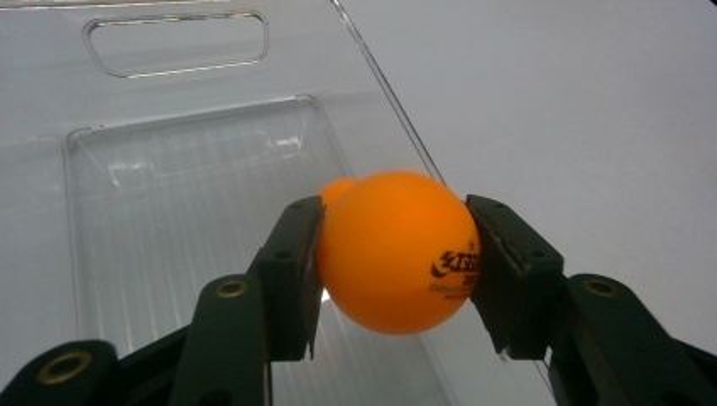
Judging by the image, how wide do you think the orange ball @ (399, 242) is?
1: 5.9 cm
2: 3.6 cm
2
